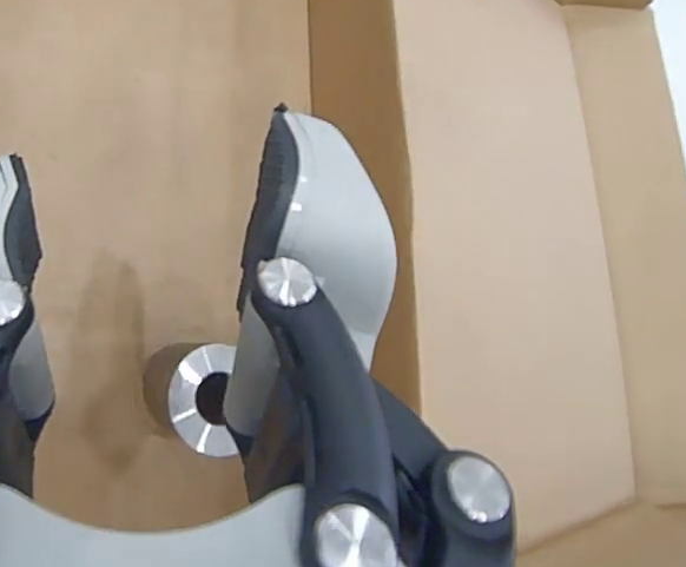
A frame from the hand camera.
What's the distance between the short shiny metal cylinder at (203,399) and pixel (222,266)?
Roughly 7.3 centimetres in a straight line.
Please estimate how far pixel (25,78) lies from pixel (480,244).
Estimated: 21.8 centimetres.
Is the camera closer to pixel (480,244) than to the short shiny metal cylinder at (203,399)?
no
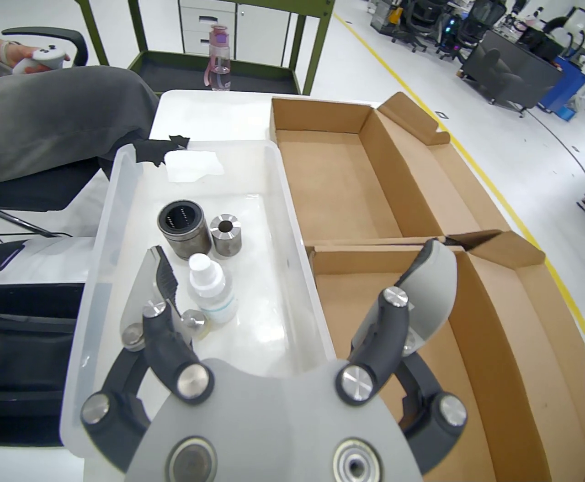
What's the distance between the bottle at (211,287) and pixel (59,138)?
Roughly 53.7 centimetres in a straight line.
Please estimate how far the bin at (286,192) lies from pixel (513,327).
Estimated: 33.2 centimetres.
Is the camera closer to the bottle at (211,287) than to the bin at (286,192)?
yes
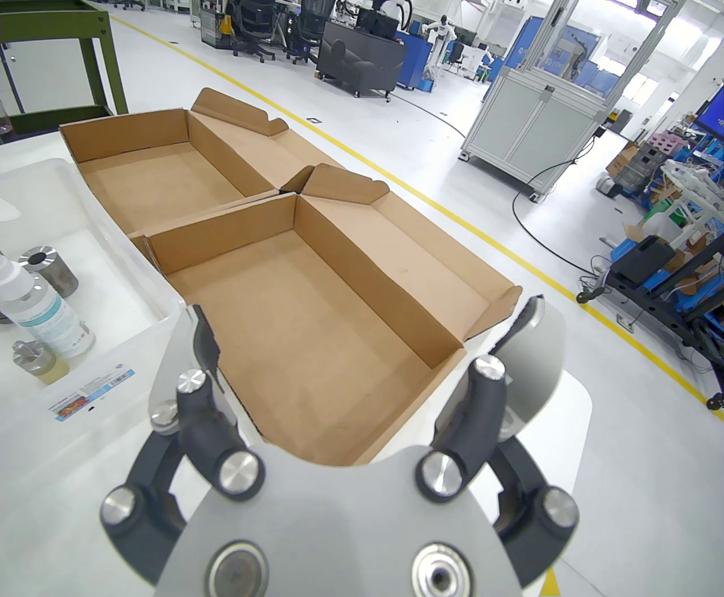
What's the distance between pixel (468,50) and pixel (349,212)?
Roughly 899.3 centimetres in a straight line.
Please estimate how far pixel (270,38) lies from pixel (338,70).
Estimated: 150.8 centimetres.
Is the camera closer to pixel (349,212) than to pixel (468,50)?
yes
